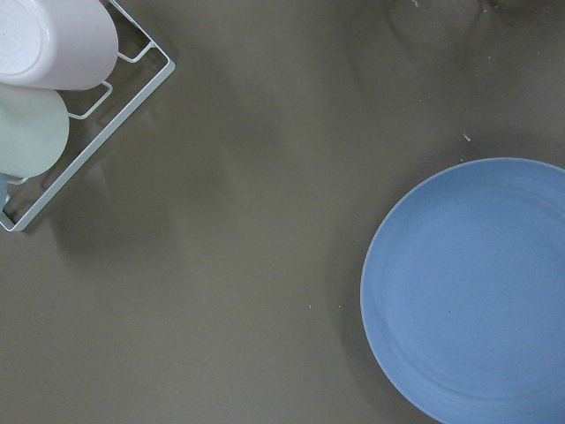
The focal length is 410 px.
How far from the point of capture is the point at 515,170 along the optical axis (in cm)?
33.4

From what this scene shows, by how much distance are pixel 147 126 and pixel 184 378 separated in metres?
0.240

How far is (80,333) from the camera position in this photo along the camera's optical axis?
1.304 feet

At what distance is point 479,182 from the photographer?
34.5cm

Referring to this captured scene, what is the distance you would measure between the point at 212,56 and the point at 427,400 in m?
0.361

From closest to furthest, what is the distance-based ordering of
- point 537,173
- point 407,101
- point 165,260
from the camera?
point 537,173 → point 407,101 → point 165,260

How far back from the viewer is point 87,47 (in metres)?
0.274

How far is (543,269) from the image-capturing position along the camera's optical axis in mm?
347

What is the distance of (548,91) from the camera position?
1.148 ft

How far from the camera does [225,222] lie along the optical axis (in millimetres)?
382

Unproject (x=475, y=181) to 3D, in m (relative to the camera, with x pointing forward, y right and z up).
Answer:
(0.344, 0.161, 0.028)

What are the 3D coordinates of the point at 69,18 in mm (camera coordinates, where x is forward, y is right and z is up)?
(255, -133, 123)

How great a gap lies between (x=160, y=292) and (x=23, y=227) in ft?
0.502

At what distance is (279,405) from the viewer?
37.5 cm

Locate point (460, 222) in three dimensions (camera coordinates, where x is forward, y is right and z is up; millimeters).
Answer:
(355, 153, -7)

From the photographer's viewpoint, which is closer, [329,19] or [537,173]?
[537,173]

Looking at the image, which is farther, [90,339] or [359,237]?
[90,339]

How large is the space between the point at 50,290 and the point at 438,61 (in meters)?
0.421

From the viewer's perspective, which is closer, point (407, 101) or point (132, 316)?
point (407, 101)

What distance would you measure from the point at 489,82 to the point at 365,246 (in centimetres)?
17.9

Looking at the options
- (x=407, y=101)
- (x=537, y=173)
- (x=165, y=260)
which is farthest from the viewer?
(x=165, y=260)

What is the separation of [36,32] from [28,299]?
27.5cm

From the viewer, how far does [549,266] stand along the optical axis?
0.346 metres
